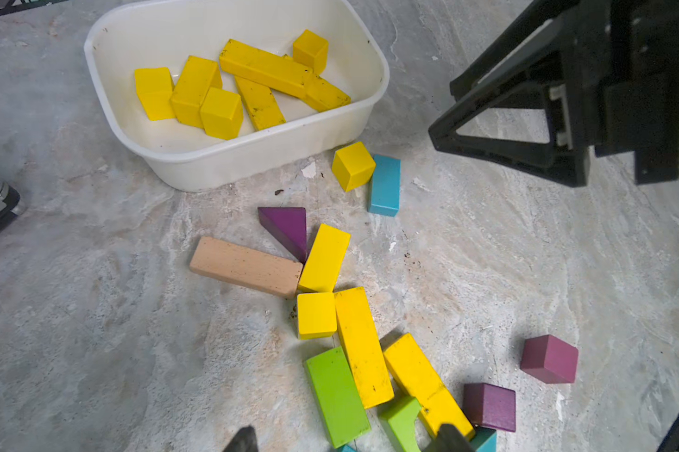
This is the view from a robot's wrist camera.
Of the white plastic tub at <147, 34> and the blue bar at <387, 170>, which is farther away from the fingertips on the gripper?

white plastic tub

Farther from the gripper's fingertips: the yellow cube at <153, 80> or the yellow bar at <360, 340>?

yellow cube

